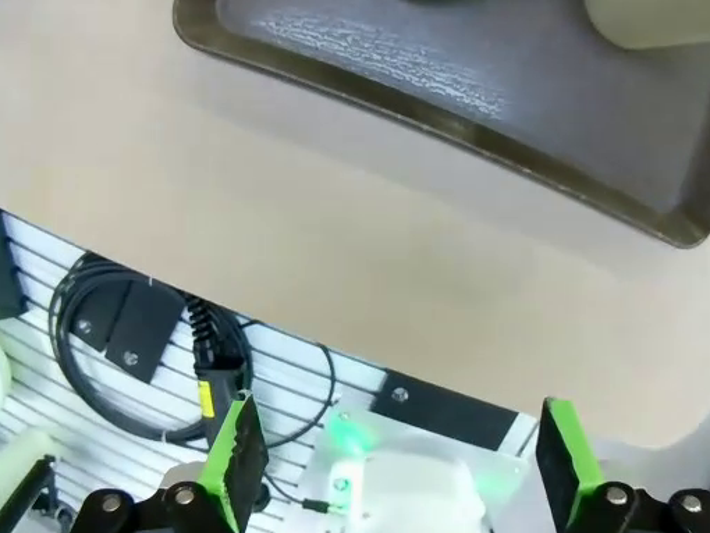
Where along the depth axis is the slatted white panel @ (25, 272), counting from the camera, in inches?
19.4 in.
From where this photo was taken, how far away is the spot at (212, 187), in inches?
It's roughly 12.7 in from the lens.
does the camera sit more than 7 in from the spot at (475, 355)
yes
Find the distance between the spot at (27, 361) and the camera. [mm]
About 521 mm.
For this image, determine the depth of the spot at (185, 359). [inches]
20.1 in or so.
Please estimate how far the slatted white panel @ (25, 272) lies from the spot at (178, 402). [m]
Best guess: 0.233 m.
